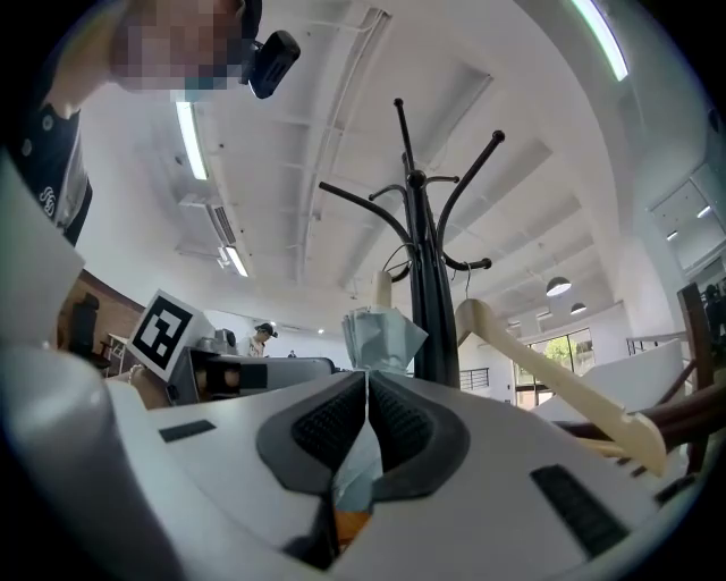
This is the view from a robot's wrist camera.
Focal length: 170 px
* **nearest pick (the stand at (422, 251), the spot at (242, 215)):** the stand at (422, 251)
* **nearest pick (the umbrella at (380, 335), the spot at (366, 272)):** the umbrella at (380, 335)
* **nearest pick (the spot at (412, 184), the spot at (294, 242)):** the spot at (412, 184)
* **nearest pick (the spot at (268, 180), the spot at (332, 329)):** the spot at (268, 180)
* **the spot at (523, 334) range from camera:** 413 centimetres
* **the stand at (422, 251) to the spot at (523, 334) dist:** 634 centimetres
